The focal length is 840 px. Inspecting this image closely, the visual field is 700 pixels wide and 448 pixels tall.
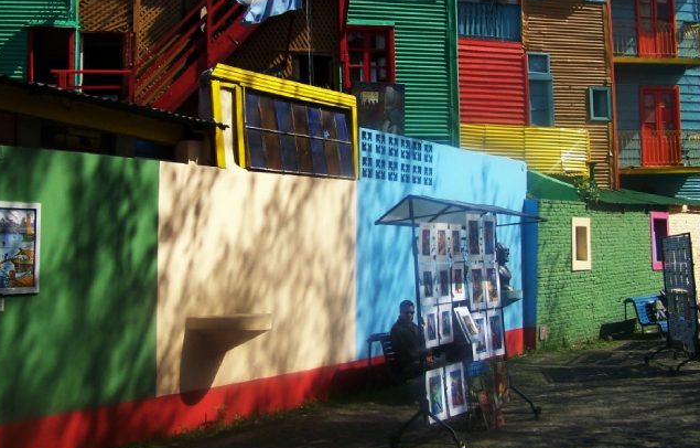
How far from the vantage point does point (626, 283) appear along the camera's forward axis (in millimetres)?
18703

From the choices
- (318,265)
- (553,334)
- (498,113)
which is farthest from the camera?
(498,113)

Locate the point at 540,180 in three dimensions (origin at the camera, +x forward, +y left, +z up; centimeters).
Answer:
(1825, -413, 94)

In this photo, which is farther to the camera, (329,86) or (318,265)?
(329,86)

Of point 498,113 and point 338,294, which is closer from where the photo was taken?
point 338,294

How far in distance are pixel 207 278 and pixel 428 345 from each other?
243 centimetres

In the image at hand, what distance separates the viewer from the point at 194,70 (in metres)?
13.1

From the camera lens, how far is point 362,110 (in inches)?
636

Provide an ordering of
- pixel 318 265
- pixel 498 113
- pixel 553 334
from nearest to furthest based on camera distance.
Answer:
pixel 318 265 → pixel 553 334 → pixel 498 113

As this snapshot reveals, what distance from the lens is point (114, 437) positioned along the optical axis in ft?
25.7

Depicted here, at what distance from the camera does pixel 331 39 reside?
16.7 meters

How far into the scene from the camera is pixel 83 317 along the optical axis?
24.8 feet

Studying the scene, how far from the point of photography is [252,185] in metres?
9.67

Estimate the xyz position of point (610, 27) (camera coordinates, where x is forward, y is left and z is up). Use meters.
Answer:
(23.85, -7.36, 5.57)

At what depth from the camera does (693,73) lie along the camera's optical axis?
26311mm

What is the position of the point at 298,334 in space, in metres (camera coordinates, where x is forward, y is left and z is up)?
(10.17, 0.62, -1.33)

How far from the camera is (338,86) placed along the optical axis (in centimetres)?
1659

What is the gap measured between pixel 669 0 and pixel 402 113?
14.2 metres

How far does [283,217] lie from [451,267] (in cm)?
225

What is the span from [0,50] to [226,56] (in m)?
4.61

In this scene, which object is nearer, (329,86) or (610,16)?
(329,86)

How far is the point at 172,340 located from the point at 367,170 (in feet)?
13.9

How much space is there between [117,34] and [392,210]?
29.8 feet
